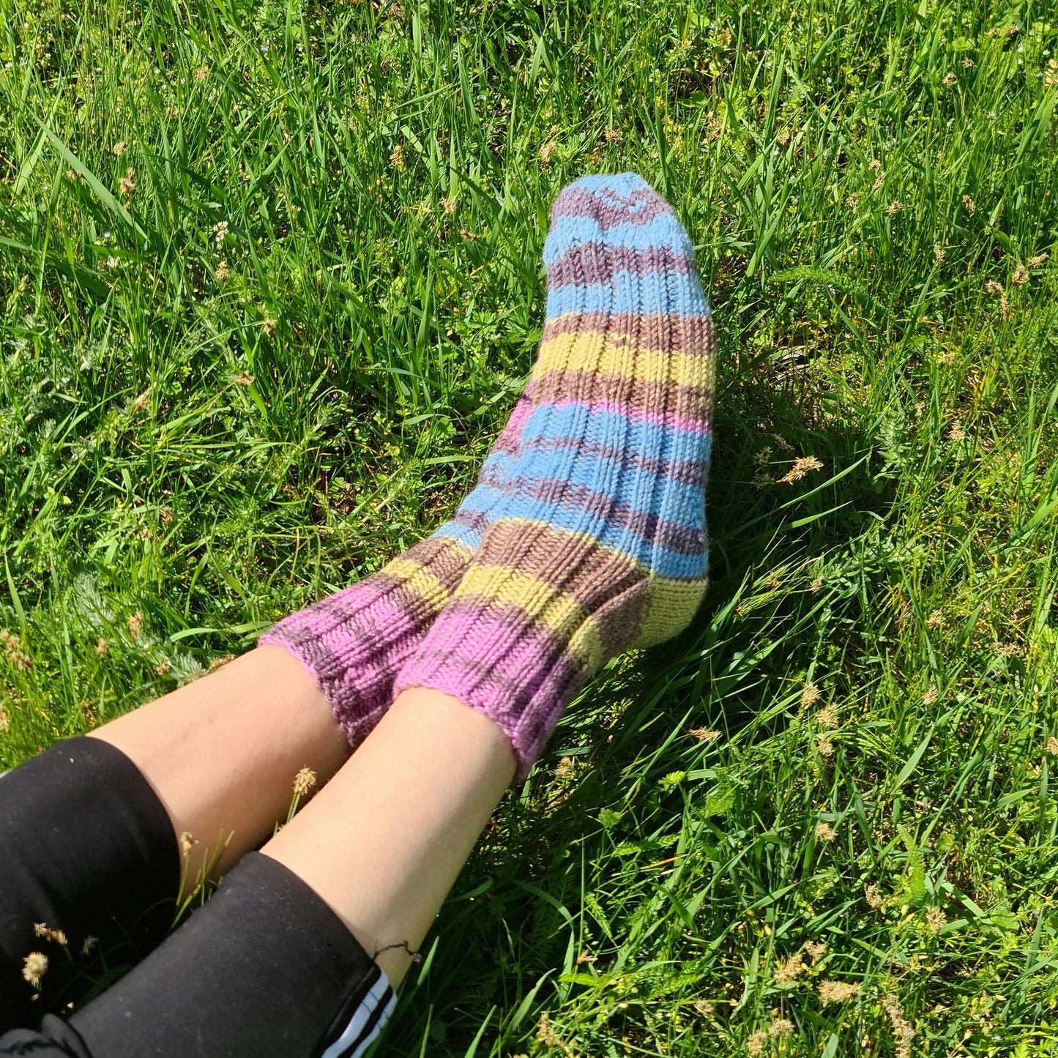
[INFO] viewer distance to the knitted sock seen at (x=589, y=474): 82.5 centimetres.
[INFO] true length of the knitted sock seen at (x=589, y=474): 30.0 centimetres.
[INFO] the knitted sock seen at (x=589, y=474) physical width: 9.7 centimetres.
